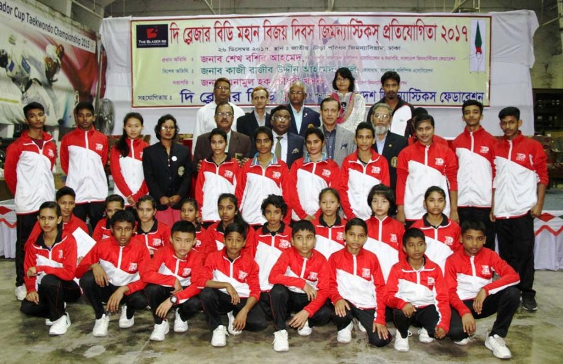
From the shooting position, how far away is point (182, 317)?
3.25 meters

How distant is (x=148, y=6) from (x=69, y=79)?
502 centimetres

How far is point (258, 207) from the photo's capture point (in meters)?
3.83

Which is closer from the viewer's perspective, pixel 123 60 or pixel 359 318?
pixel 359 318

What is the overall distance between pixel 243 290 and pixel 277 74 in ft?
12.8

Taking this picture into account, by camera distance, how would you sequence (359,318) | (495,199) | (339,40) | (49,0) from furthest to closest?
(49,0), (339,40), (495,199), (359,318)

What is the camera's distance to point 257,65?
641cm

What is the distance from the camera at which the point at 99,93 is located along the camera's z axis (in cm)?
684

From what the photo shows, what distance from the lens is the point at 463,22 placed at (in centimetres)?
617

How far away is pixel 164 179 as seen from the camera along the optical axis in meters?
4.03

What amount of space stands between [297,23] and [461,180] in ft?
11.5

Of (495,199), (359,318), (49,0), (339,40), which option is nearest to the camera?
(359,318)

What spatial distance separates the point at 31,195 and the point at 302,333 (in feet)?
8.46

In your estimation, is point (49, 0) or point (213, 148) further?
point (49, 0)

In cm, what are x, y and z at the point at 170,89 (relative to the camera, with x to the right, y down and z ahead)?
(-157, -131, 646)

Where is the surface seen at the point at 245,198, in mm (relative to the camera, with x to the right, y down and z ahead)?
(-307, 143, 3891)

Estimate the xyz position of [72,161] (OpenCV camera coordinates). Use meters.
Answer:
(-1.86, -0.18, 4.06)

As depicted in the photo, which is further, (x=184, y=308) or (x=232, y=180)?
(x=232, y=180)

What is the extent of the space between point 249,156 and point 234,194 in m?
0.57

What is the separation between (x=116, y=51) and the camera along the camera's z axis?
6422mm

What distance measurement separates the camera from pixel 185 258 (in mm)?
3404

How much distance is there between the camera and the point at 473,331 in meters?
2.88

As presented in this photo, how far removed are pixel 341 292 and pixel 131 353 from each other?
1.43 meters
